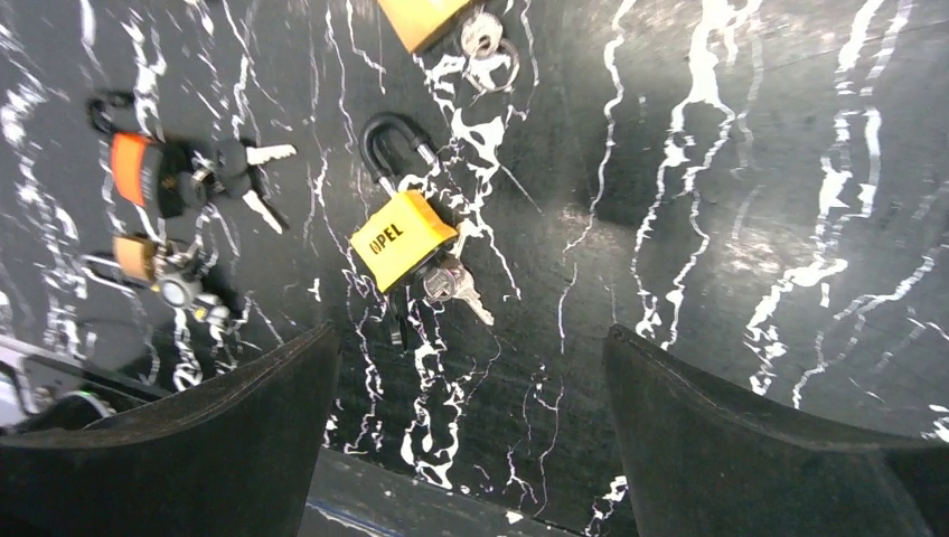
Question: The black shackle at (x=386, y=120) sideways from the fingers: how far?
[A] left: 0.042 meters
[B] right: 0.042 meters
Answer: A

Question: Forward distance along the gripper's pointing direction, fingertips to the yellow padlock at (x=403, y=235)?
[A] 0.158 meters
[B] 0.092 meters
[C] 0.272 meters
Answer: B

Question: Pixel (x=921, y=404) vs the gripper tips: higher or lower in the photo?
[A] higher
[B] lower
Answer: B

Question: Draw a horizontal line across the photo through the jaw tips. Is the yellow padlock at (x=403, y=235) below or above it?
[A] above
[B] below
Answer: A

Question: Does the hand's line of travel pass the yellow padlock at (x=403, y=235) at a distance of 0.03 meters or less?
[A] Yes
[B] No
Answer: B

